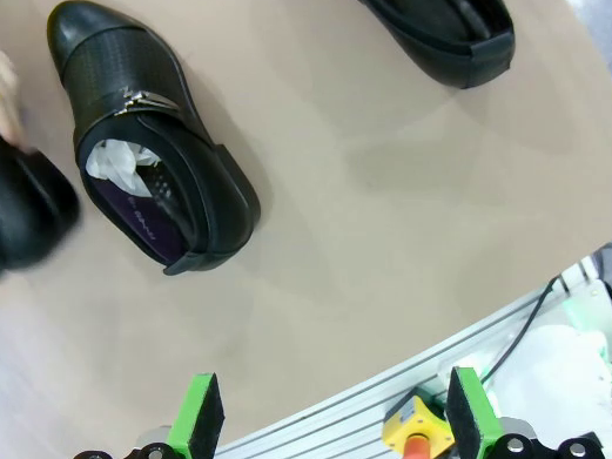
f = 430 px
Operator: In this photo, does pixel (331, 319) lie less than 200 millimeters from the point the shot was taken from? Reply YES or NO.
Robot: NO.
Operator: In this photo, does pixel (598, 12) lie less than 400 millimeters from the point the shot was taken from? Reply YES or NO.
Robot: NO.
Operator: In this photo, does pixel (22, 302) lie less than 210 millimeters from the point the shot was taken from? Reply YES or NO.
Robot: NO.
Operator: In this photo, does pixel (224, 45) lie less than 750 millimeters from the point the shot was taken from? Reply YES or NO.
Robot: YES.
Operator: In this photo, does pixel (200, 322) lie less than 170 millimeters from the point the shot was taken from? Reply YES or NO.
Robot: NO.
